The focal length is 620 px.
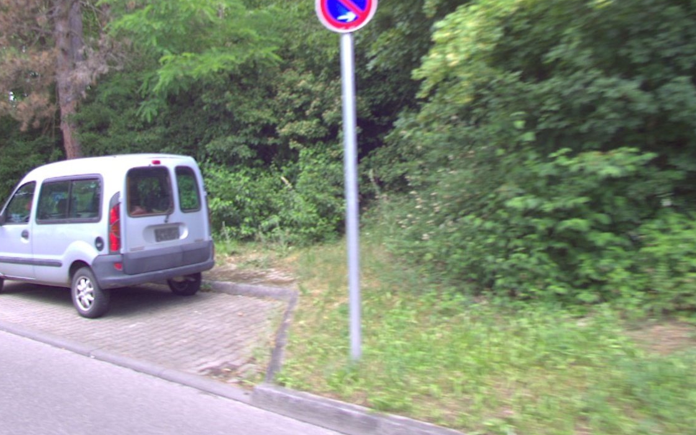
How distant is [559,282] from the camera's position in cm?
515

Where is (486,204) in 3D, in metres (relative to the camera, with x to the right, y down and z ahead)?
(1.33, -0.13, 6.35)

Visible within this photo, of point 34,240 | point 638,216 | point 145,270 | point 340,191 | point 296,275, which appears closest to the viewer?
point 638,216

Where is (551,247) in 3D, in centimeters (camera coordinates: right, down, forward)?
(161, 23, 531)

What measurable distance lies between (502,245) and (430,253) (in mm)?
2201

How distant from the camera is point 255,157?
11.0 meters

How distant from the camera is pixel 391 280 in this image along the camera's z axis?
681 cm

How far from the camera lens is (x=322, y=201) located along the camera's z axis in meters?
9.53

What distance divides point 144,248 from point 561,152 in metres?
4.27

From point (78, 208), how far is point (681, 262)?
5.87 meters

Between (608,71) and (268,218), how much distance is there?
6.90 meters

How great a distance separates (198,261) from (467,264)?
308 centimetres

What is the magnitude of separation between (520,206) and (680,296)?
1305 mm

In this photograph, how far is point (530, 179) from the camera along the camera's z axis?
5.30 m

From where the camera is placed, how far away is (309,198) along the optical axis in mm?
10189

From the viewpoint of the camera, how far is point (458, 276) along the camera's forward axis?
685 centimetres

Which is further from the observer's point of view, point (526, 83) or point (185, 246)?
point (185, 246)

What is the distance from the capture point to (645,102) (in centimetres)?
489

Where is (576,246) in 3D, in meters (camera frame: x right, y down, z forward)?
(1.74, 0.21, 5.11)

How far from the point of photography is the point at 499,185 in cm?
651

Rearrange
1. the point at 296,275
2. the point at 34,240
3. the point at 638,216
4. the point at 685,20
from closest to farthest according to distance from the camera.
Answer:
1. the point at 685,20
2. the point at 638,216
3. the point at 34,240
4. the point at 296,275

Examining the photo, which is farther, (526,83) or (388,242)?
(388,242)
